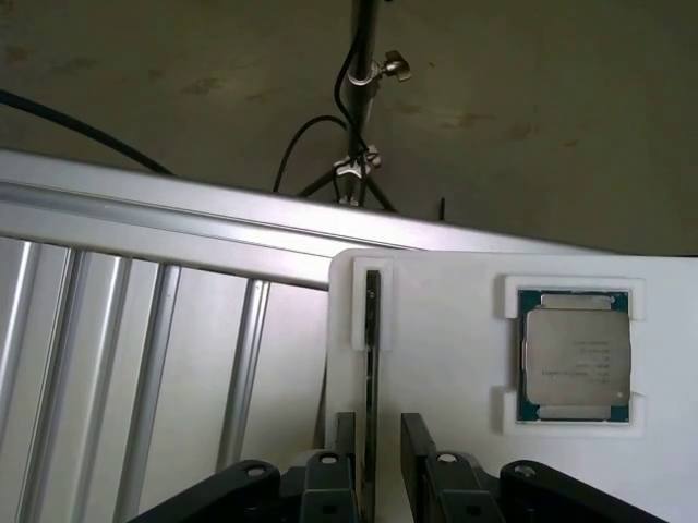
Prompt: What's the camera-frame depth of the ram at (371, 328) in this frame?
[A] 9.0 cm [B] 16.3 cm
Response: B

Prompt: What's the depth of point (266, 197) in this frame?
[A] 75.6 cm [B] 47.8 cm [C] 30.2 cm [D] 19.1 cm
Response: D

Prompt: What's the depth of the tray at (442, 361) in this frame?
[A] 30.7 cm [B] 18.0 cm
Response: B

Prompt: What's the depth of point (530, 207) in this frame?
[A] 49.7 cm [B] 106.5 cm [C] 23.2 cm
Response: B

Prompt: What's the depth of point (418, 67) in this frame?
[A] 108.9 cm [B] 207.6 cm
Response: A

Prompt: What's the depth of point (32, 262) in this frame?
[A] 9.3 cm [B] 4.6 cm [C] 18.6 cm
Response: C

